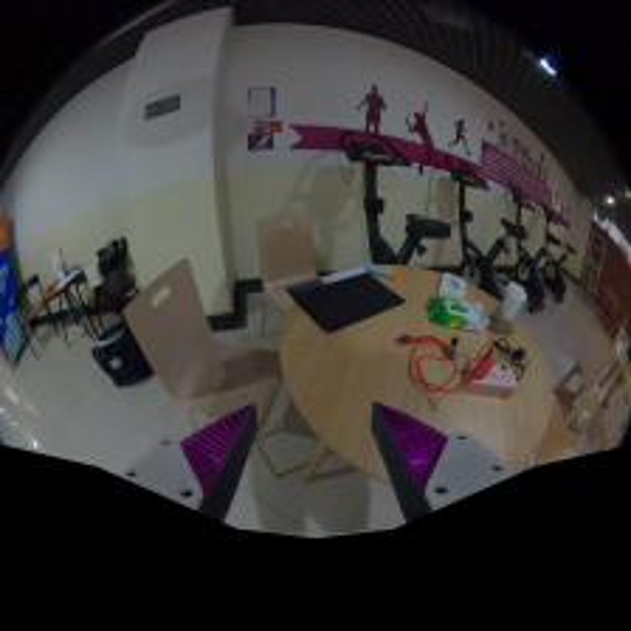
The distance between the lens and the wooden table at (353,353) is 0.599 m.
Looking through the camera, pixel (322,471) is about 1.026 m away.
From the viewpoint of this photo, pixel (347,381) is 0.530 m away.
